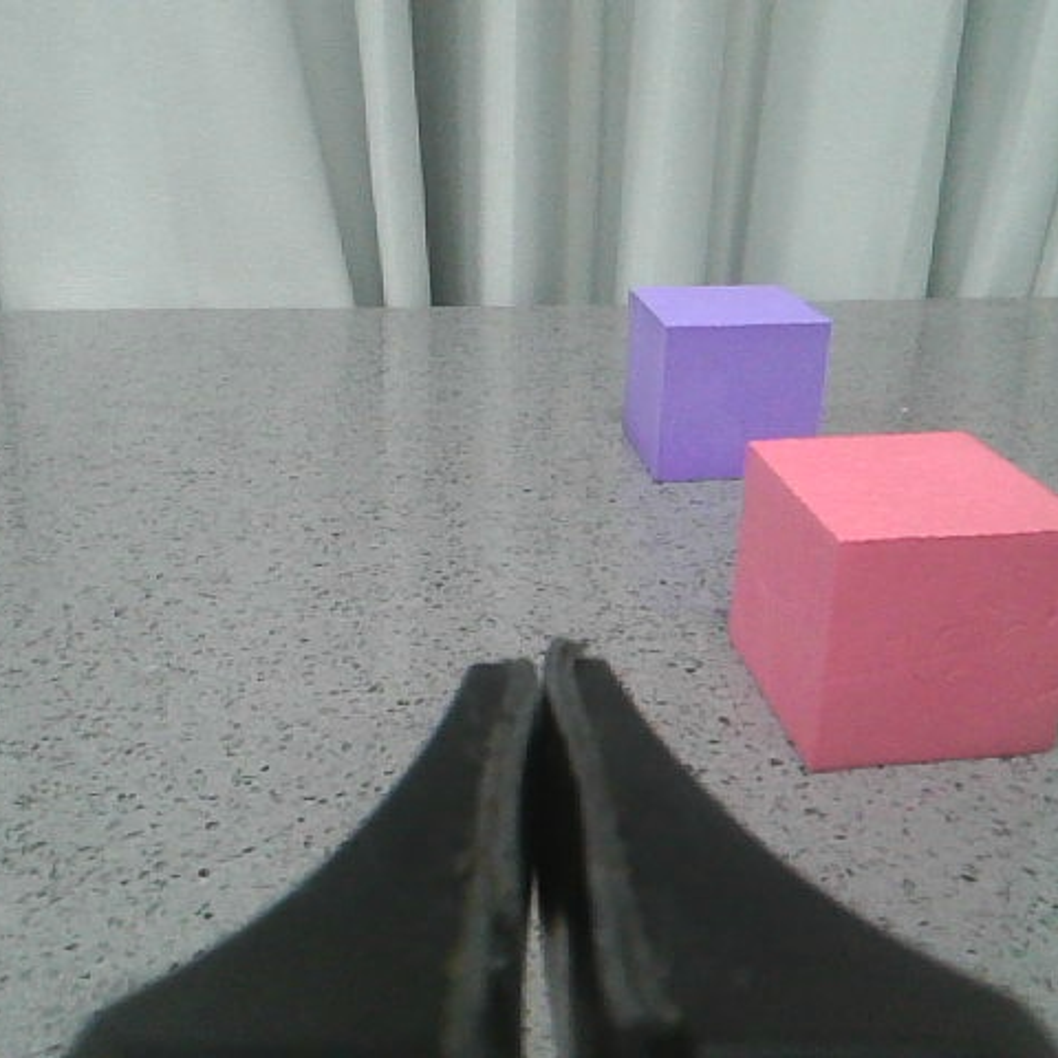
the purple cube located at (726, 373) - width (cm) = 7.7
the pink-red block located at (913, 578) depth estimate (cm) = 23.0
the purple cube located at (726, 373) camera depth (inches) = 15.2
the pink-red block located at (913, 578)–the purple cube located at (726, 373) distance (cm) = 16.6
